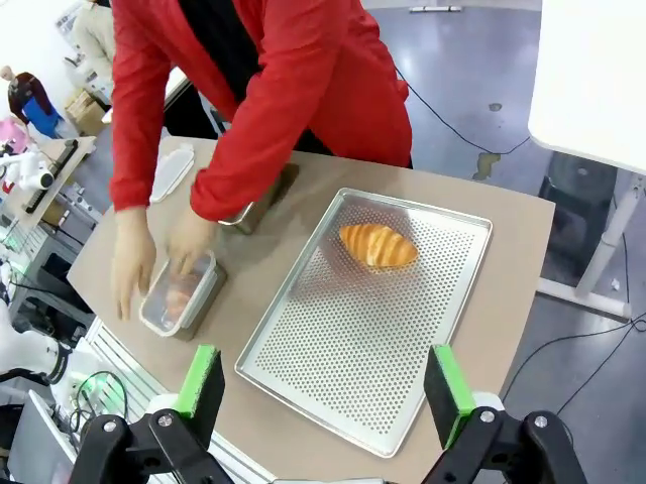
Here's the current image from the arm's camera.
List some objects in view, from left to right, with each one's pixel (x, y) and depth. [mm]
- white table: [15, 203]; 1705 mm
- cardboard box: [84, 112]; 3473 mm
- white plastic lid: [172, 304]; 689 mm
- white plastic lid: [173, 167]; 1024 mm
- croissant: [182, 288]; 702 mm
- metal loaf pan: [246, 221]; 732 mm
- perforated metal tray: [345, 344]; 562 mm
- croissant: [374, 245]; 587 mm
- white table: [588, 102]; 620 mm

